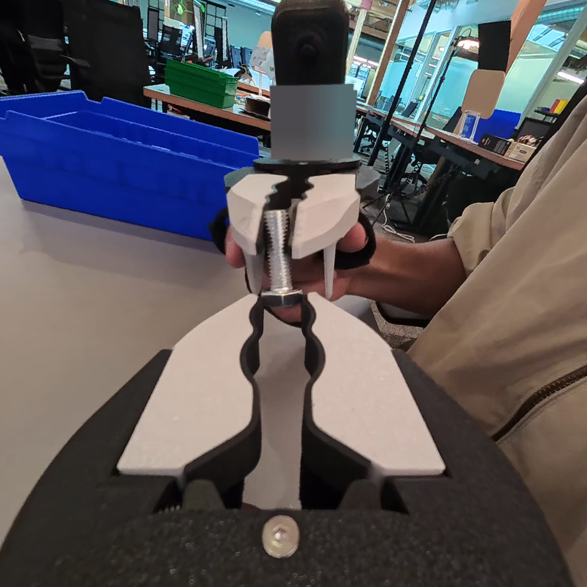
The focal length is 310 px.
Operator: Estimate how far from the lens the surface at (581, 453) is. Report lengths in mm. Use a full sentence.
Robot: As far as I can tell, the surface at (581, 453) is 201 millimeters from the camera.
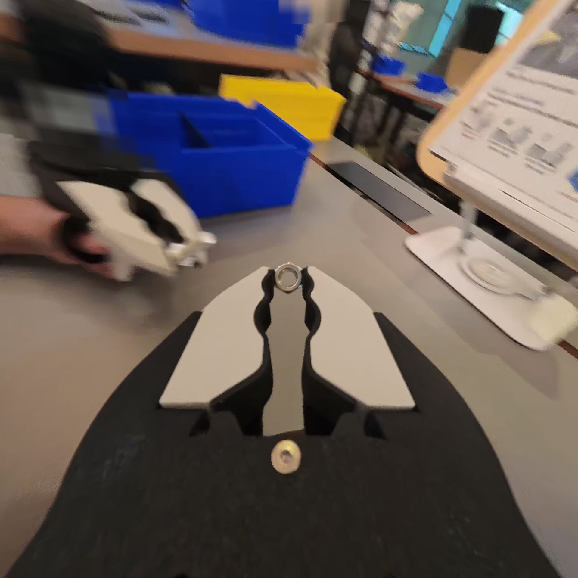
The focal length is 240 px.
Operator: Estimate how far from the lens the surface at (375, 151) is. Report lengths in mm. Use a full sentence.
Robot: As far as I can tell, the surface at (375, 151) is 2653 millimeters from the camera.
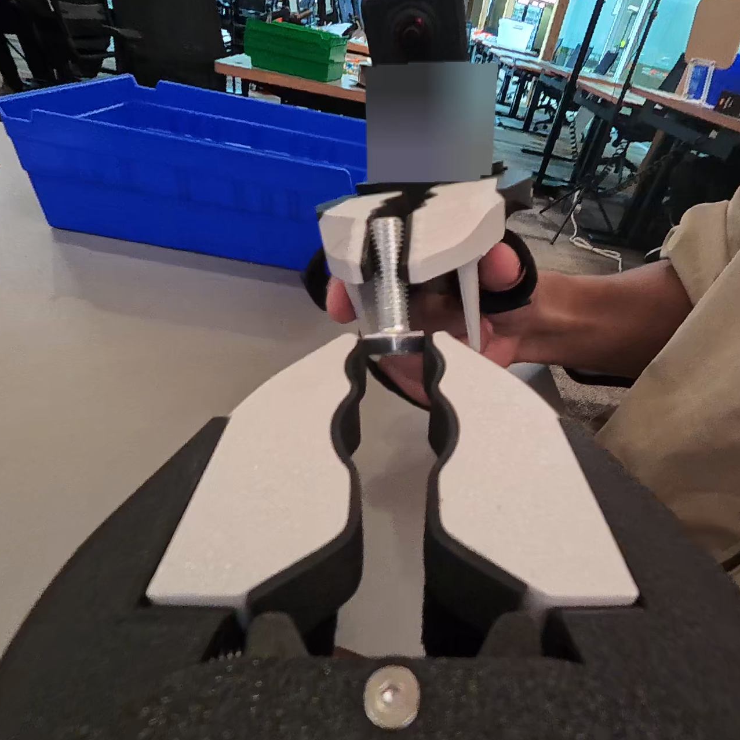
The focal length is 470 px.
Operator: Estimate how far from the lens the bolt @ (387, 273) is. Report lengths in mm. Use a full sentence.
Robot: As far as I can tell, the bolt @ (387, 273) is 130 millimeters from the camera.
